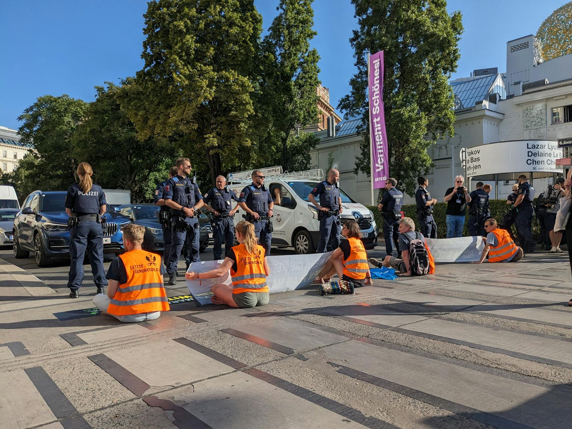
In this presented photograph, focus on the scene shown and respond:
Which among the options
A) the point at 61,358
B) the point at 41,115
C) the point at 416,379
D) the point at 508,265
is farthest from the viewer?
the point at 41,115

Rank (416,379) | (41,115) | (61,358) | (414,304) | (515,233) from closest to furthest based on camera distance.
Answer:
1. (416,379)
2. (61,358)
3. (414,304)
4. (515,233)
5. (41,115)

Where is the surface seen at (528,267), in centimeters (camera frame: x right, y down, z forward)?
(502, 109, 946)

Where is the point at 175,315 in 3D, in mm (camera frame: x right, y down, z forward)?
(-1350, 1233, 5582)

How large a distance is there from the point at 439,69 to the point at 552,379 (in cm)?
2578

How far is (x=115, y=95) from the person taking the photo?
3241 cm

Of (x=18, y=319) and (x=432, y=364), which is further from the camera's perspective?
(x=18, y=319)

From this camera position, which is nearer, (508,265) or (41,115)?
(508,265)

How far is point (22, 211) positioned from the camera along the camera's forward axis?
1131 centimetres

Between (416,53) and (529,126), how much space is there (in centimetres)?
1008

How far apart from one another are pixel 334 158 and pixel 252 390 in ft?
123

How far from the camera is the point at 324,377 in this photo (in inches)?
134

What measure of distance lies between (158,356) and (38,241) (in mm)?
8094

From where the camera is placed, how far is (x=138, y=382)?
3375 millimetres

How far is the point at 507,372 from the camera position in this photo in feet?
11.4

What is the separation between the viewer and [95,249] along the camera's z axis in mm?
6855

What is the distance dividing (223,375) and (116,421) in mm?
914

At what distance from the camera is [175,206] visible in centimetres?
774

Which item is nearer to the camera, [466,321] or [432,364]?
[432,364]

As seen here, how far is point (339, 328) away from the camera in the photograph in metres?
4.80

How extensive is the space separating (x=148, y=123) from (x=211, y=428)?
2559 cm

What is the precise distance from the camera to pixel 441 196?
105 feet

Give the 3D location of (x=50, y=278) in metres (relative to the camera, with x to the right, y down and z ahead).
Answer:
(-4.53, 1.23, 8.79)
